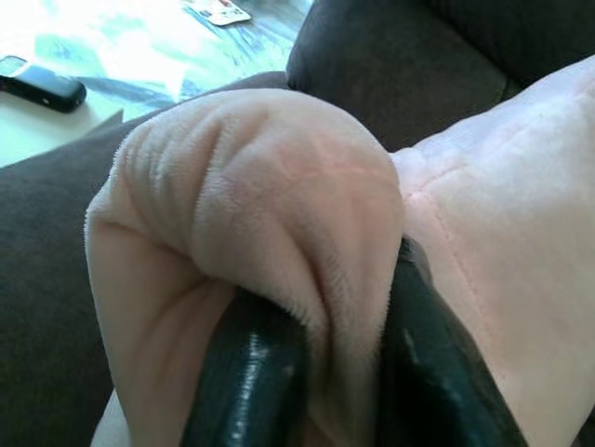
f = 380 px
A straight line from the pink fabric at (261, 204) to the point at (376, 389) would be 4 centimetres long.
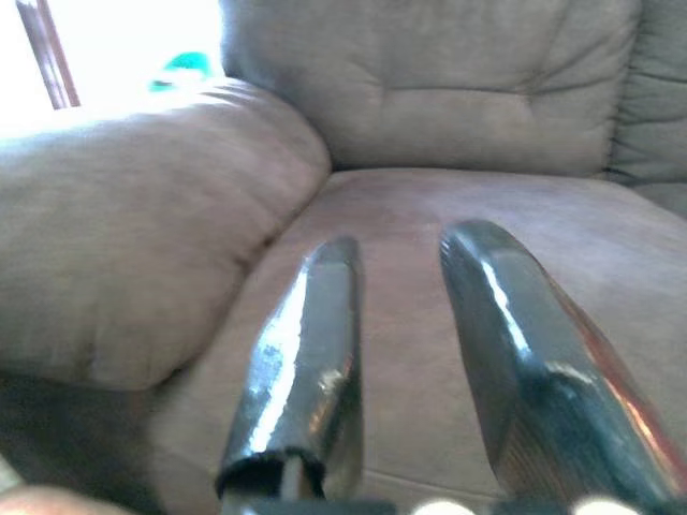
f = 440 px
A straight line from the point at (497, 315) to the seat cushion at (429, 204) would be 45 centimetres long.
